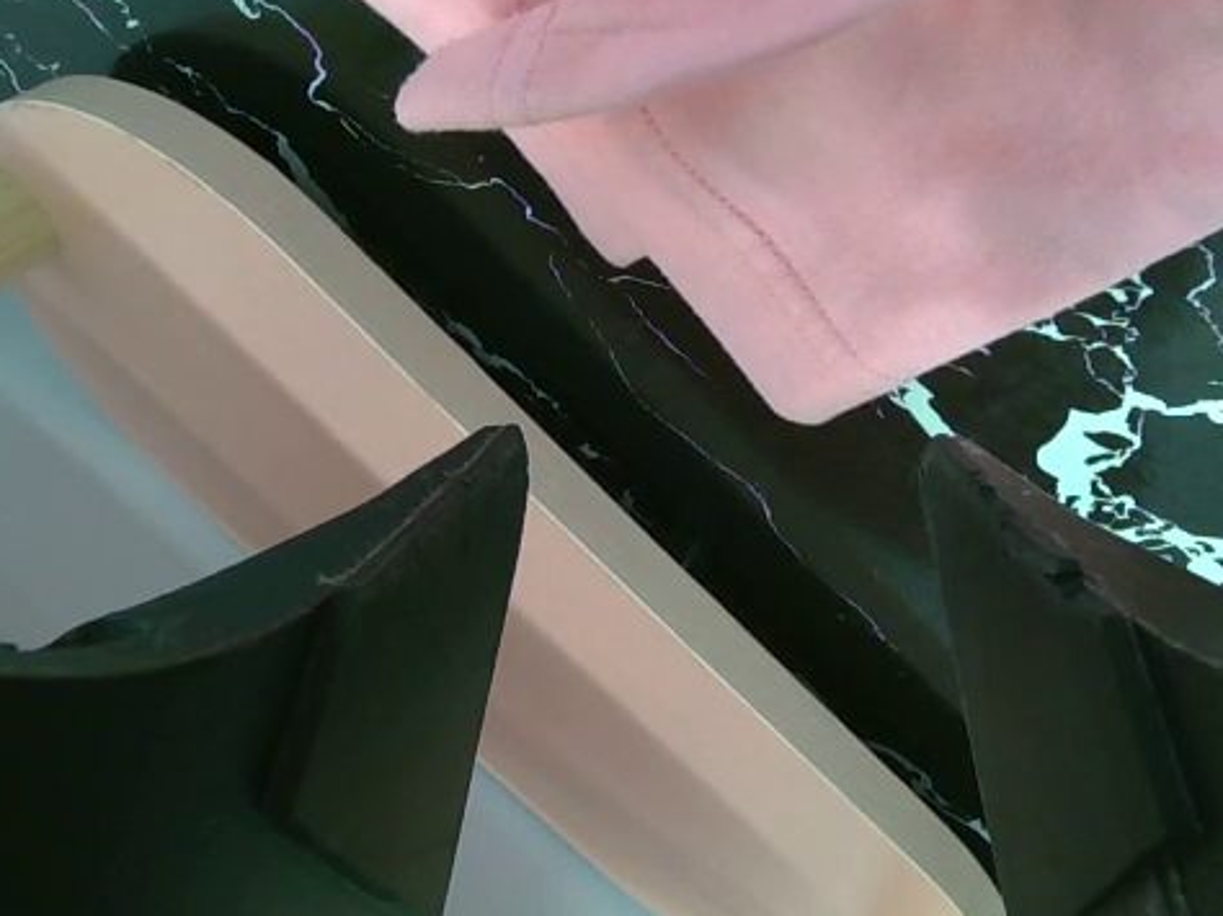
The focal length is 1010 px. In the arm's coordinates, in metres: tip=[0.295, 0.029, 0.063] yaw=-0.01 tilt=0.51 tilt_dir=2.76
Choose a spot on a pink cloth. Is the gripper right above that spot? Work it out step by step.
Pink cloth: at (1033, 34)
Going straight down, the gripper lands at: (842, 296)
Gap right in the image ≈ 0.023 m
Gap up in the image ≈ 0.051 m
Image right, in the arm's axes = (cos(yaw), sin(yaw)) = (cos(-0.01), sin(-0.01)) = (1.000, -0.010)
Image up, in the arm's axes = (-sin(yaw), cos(yaw)) = (0.010, 1.000)
Move = gap right · image right + gap up · image up = 0.023 · (1.000, -0.010) + 0.051 · (0.010, 1.000) = (0.024, 0.051) m
Goal = tip + move = (0.295, 0.029) + (0.024, 0.051) = (0.319, 0.080) m
Length of the move = √(0.024² + 0.051²) = 0.056 m
Lined up (within 0.02 m)? 0.056 ≥ 0.02, so no
